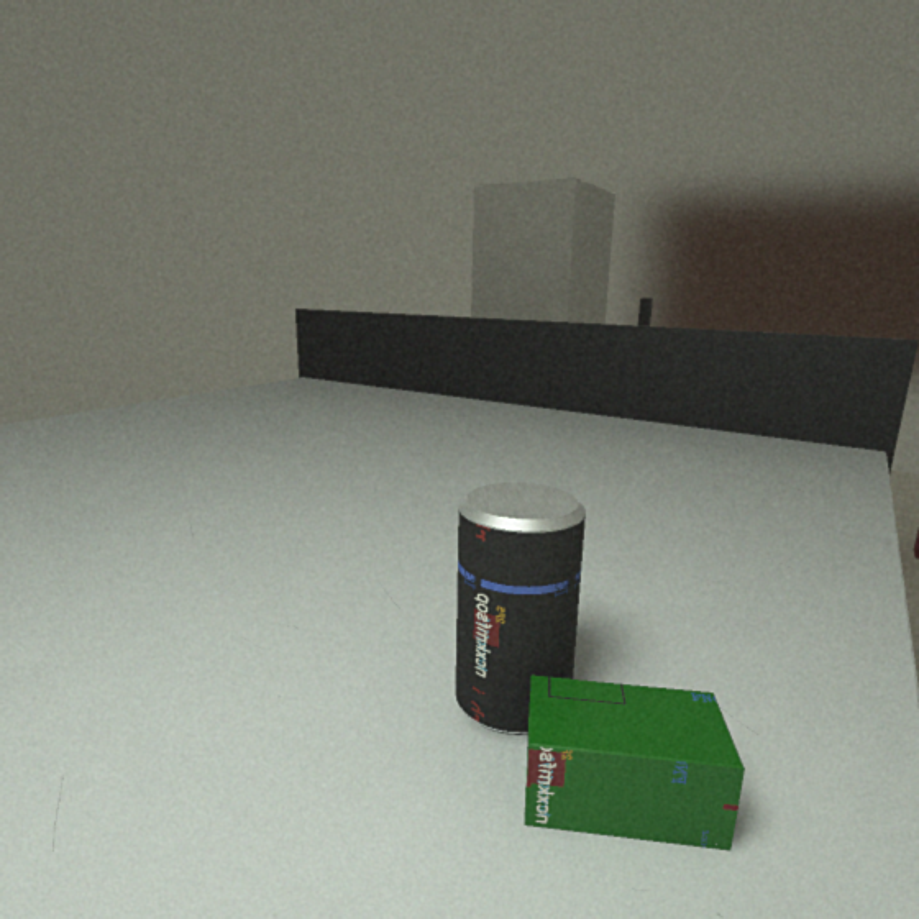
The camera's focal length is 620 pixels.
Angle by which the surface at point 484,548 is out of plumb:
0 degrees
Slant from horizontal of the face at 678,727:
0 degrees
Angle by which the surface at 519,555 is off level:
90 degrees
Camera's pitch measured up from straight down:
74 degrees
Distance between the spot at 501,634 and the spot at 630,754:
8.1 cm
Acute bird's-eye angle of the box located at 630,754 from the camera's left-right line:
8 degrees
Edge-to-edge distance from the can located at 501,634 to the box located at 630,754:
0.6 cm
